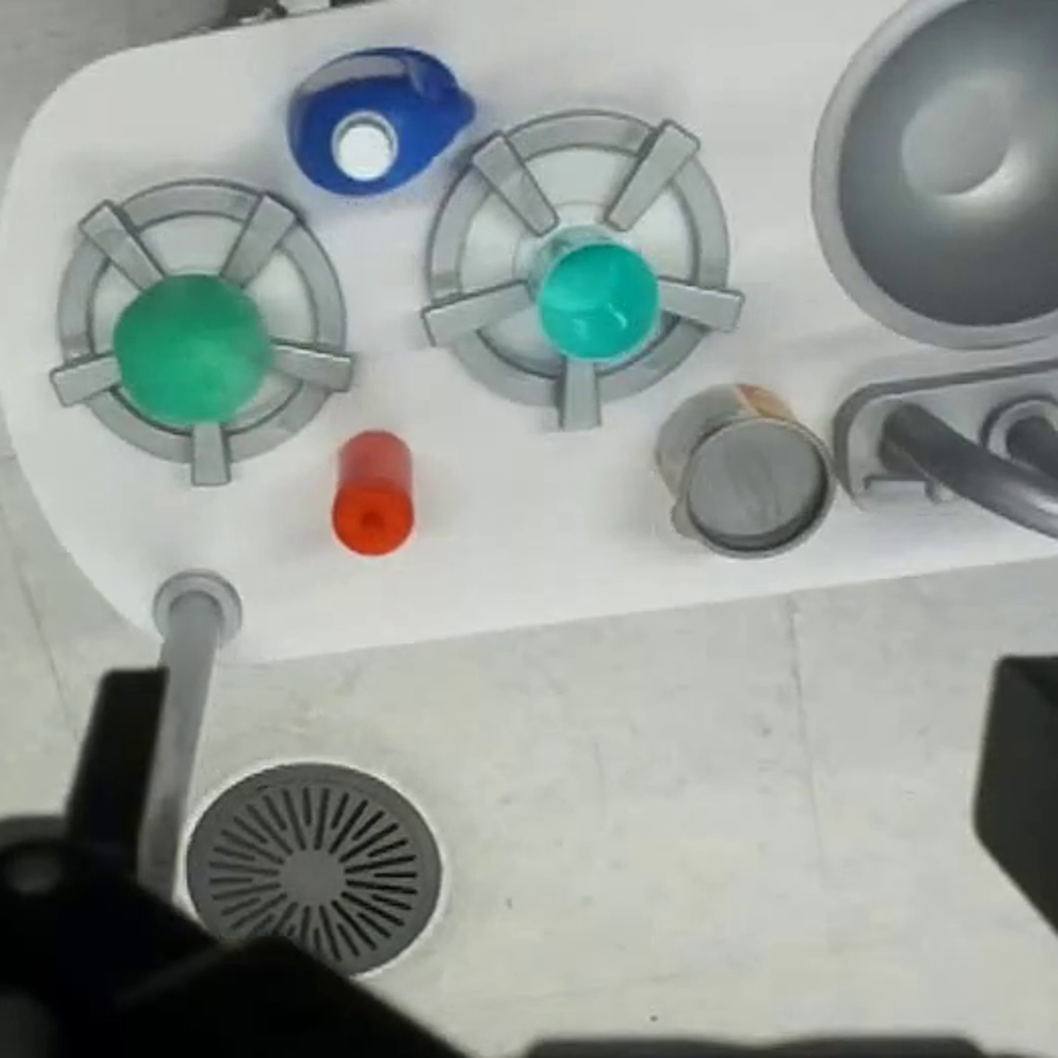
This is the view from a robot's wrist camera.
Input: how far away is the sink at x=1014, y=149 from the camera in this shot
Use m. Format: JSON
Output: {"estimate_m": 0.672}
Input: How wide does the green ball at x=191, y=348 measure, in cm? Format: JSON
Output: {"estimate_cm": 6.6}
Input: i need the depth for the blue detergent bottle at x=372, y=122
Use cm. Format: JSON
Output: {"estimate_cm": 55.0}
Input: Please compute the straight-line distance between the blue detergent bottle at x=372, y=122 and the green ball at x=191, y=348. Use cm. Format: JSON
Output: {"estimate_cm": 12.3}
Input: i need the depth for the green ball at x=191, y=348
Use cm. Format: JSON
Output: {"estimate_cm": 61.7}
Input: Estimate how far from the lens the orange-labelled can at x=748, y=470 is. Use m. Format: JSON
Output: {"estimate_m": 0.640}
